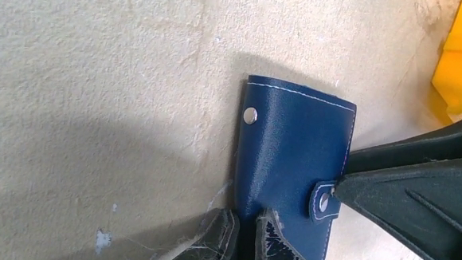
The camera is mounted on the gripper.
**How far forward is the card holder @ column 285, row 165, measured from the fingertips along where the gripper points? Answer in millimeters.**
18 mm along the approach axis.

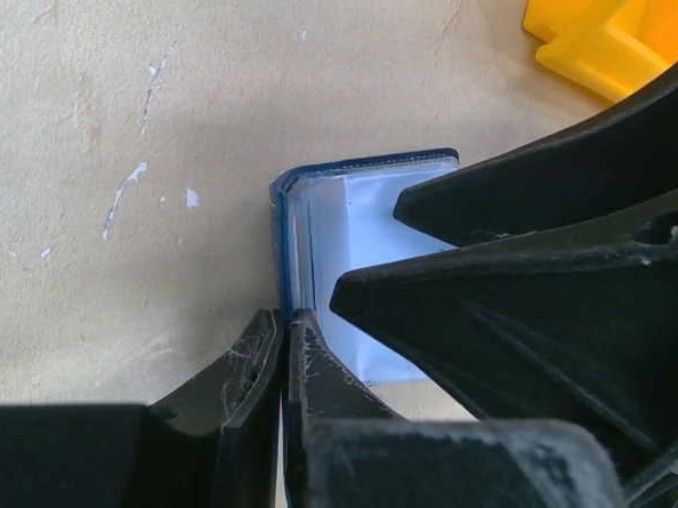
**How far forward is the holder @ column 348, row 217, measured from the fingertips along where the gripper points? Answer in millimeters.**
65 mm along the approach axis.

